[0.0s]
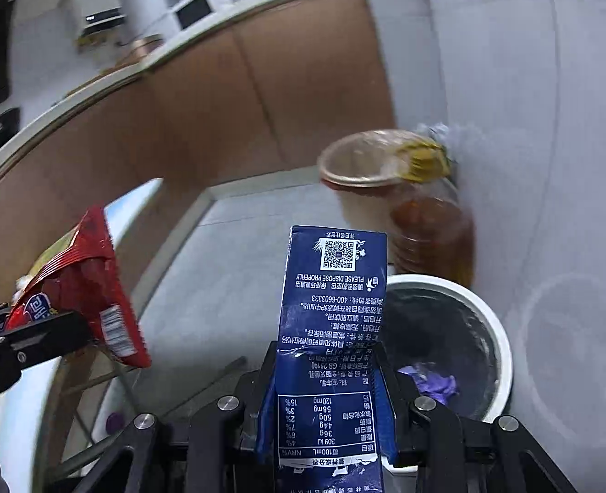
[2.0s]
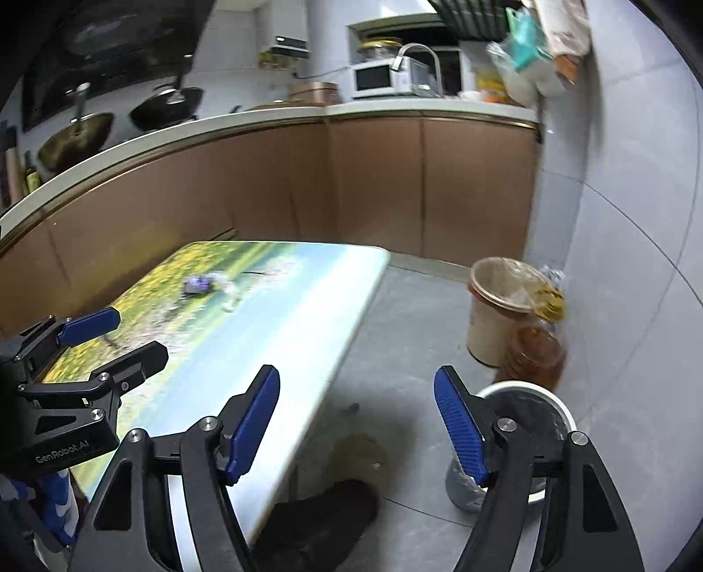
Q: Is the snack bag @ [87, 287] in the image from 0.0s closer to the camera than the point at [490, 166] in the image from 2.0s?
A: yes
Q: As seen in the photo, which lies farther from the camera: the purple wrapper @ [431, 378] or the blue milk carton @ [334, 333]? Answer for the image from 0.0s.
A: the purple wrapper
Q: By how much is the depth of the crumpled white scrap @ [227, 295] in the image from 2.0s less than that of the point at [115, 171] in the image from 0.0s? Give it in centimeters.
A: 41.7 centimetres
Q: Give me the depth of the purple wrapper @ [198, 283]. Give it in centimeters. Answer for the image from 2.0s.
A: about 41.6 centimetres
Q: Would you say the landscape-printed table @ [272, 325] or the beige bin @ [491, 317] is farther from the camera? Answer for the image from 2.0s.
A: the beige bin
